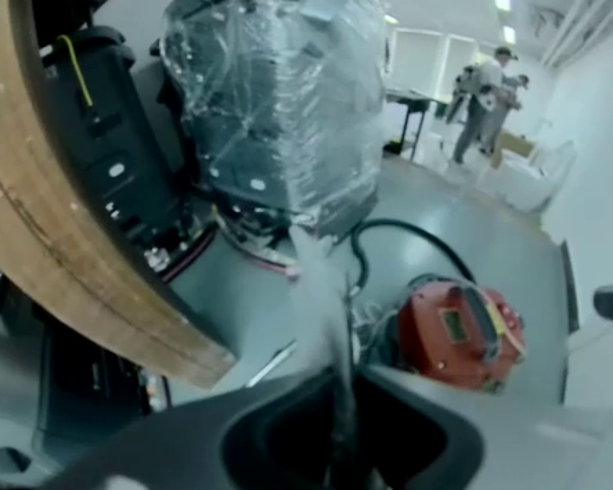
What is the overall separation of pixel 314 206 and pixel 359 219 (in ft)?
1.291

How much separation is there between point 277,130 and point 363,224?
2.219 feet

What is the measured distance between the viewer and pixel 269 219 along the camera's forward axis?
0.827 metres

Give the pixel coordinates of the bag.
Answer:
(321, 305)

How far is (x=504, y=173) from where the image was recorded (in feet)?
5.382

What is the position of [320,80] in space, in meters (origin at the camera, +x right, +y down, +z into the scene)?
(0.021, -0.424, 0.471)

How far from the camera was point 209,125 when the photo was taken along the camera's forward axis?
23.54 inches

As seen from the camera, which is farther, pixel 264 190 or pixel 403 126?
pixel 403 126

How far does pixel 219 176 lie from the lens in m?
0.768

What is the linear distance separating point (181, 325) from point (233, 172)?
0.514 metres

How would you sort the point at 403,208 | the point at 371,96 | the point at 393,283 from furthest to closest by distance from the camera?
1. the point at 403,208
2. the point at 393,283
3. the point at 371,96

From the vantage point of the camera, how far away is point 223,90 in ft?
1.615

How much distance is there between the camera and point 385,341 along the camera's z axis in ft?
1.166

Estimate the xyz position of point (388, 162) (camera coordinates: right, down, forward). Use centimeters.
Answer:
(69.1, -73.7, 168.2)

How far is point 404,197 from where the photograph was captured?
1.279 metres

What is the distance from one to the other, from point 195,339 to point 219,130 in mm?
591

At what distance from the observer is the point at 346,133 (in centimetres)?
64.0
